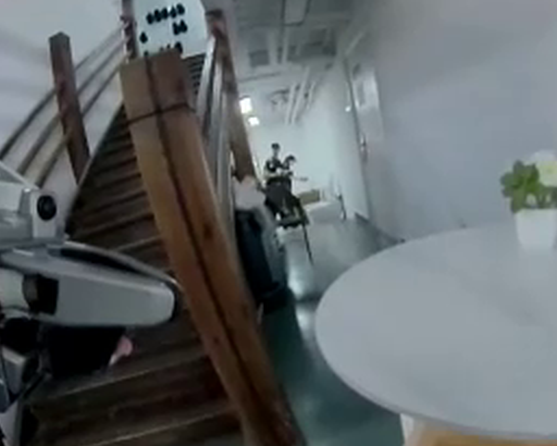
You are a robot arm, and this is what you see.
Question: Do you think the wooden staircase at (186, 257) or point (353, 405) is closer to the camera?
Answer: Looks like the wooden staircase at (186, 257).

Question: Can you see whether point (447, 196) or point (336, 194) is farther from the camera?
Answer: Point (336, 194) sits farther back.

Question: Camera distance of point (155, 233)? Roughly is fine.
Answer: The camera is 2.1 meters from point (155, 233).

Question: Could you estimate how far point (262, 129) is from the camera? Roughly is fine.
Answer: Its depth is about 4.4 meters.

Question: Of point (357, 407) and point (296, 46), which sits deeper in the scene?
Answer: Point (296, 46) is deeper.

